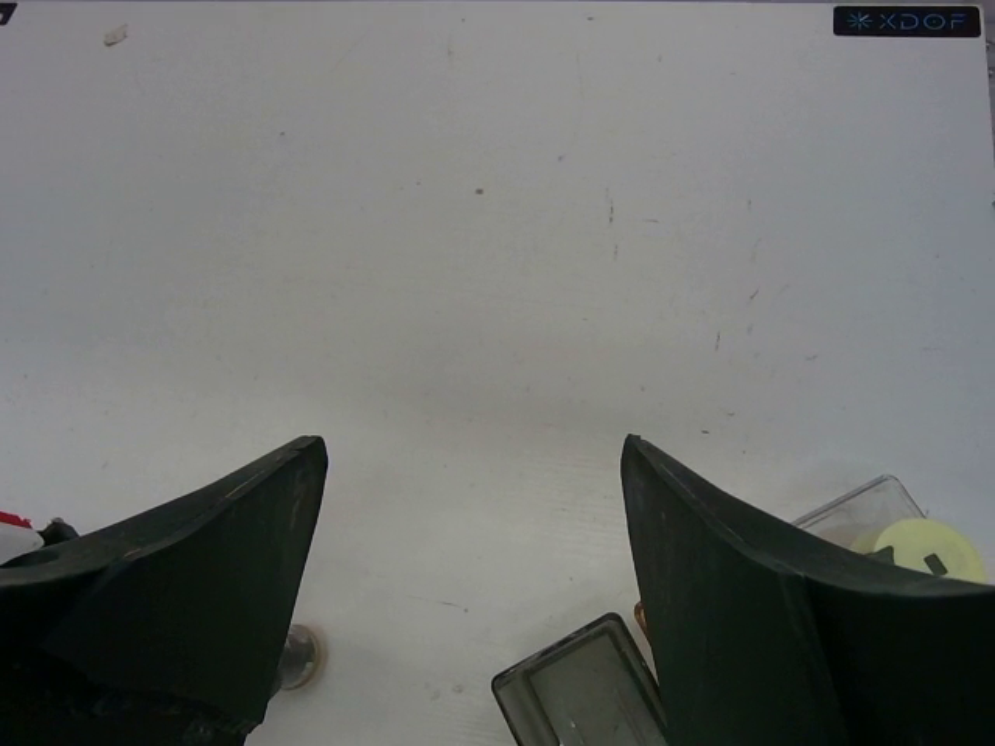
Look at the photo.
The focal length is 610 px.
To center the gripper on the pale-yellow lid at (925, 547), go left or right? -> Right
Measured only along the gripper's pointing direction, how far away from the fingertips is the pale-yellow lid at (925, 547)? -> 3.5cm
